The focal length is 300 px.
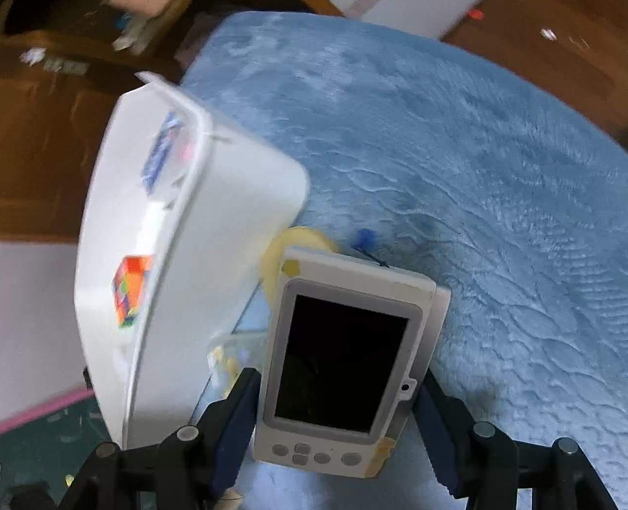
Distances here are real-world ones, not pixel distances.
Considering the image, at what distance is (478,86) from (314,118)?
103mm

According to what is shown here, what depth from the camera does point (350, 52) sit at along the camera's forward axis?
17.0cm

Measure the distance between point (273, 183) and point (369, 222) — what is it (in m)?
0.05

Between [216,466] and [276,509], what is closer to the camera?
[216,466]

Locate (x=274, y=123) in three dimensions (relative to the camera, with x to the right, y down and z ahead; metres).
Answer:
(-0.030, -0.097, 0.207)

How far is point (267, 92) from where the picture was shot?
0.22m

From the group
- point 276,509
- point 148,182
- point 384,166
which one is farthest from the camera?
point 148,182

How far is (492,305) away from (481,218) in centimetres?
3.9

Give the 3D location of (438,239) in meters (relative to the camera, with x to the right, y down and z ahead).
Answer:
(0.057, -0.008, 0.131)

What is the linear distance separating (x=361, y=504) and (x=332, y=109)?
0.818 ft

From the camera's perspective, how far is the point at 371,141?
157mm

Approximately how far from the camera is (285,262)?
0.300ft

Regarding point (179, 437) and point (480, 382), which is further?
point (480, 382)

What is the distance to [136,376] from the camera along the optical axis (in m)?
0.16

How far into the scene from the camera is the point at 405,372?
9.1 cm

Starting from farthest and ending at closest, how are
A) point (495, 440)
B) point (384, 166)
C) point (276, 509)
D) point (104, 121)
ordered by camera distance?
point (104, 121), point (276, 509), point (384, 166), point (495, 440)

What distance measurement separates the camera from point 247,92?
234 mm

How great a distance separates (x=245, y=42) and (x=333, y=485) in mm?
391

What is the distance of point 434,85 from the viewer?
135 millimetres

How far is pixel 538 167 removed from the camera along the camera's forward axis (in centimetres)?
10.3

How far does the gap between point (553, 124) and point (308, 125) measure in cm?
14.4

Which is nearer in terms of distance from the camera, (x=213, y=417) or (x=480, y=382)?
(x=213, y=417)

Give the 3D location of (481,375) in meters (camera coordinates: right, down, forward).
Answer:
(0.074, 0.052, 0.112)
